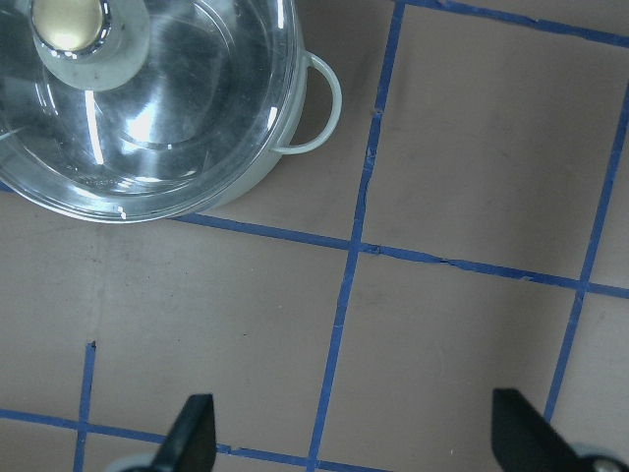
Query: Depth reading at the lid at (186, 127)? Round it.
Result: Roughly 37 cm.
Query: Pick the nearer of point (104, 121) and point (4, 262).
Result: Point (104, 121).
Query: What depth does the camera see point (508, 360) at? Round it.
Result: Roughly 47 cm.
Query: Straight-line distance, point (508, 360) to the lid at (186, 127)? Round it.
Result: Roughly 39 cm.
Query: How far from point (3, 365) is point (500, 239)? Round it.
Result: Roughly 52 cm.
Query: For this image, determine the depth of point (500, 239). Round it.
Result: Roughly 45 cm.
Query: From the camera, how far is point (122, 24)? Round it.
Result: Roughly 26 cm.
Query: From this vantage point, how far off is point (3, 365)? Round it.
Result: Roughly 47 cm.
